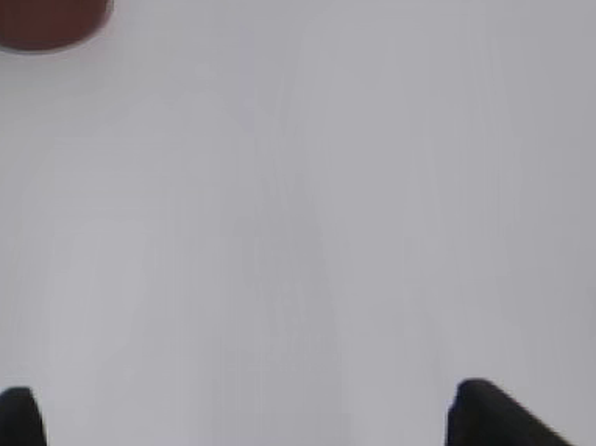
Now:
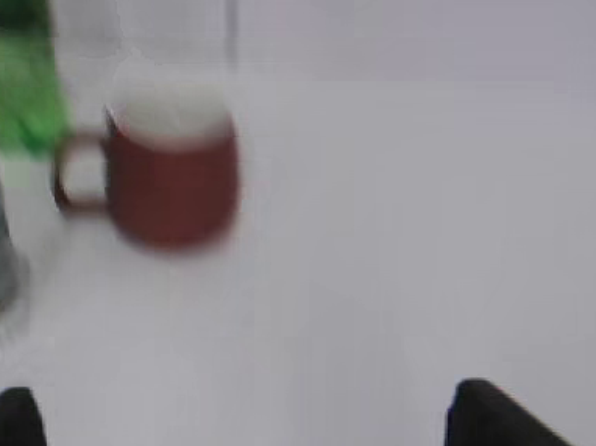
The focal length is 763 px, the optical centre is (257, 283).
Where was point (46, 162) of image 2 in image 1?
out of view
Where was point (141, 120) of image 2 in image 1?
out of view
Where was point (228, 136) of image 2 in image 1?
out of view
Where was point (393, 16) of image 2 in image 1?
out of view
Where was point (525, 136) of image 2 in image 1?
out of view
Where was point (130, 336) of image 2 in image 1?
[12, 134]
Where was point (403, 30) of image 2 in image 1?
out of view
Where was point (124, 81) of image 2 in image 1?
out of view
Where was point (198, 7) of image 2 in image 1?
out of view
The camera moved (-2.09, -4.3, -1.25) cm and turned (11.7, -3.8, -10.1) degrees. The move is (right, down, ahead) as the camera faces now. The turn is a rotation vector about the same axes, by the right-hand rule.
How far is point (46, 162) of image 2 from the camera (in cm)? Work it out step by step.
Same point in image 1: out of view, so can't triangulate
Depth by eye ≈ 55.0 cm
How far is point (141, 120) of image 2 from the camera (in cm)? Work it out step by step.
Same point in image 1: out of view, so can't triangulate
Depth by eye ≈ 44.5 cm
